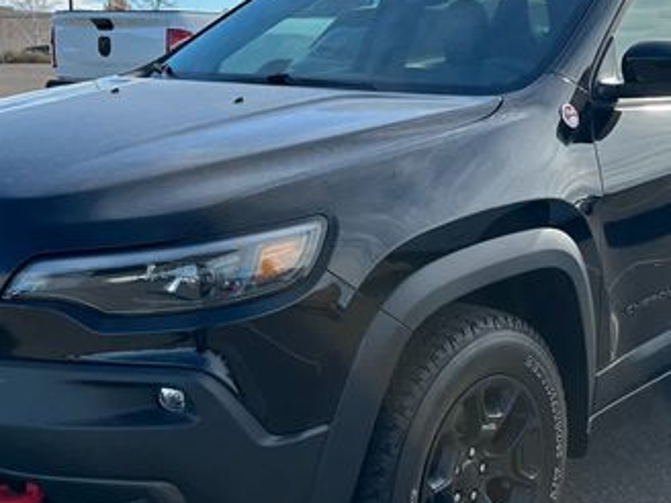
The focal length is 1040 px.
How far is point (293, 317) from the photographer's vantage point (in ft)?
6.86

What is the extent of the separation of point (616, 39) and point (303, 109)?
3.19 feet

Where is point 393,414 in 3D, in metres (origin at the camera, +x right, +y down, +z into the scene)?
(0.13, 0.36, 2.30)

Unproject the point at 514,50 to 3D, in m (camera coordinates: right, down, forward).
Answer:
(0.52, -0.59, 3.02)

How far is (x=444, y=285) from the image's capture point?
2.33 metres

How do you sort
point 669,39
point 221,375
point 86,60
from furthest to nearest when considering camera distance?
point 86,60 > point 669,39 > point 221,375

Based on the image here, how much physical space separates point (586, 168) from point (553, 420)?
2.20ft

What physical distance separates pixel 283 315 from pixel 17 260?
0.55 meters

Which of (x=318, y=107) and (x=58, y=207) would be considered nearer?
(x=58, y=207)

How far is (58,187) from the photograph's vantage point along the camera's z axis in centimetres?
218

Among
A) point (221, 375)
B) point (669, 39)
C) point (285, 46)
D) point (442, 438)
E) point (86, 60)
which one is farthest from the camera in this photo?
point (86, 60)

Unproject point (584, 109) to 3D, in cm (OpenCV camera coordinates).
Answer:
(68, -39, 283)

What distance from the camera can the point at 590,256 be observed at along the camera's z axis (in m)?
2.79

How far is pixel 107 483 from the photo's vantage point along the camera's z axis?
6.75 ft

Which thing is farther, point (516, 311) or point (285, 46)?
point (285, 46)

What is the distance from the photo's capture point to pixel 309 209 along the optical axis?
2.16m

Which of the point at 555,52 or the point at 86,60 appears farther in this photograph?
the point at 86,60

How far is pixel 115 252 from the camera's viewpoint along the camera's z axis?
2063 mm

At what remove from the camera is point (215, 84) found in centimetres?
333

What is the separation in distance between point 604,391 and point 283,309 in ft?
4.21

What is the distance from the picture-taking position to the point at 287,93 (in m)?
3.08

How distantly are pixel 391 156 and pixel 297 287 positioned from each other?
0.43 meters

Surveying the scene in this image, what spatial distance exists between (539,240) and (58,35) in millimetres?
8202
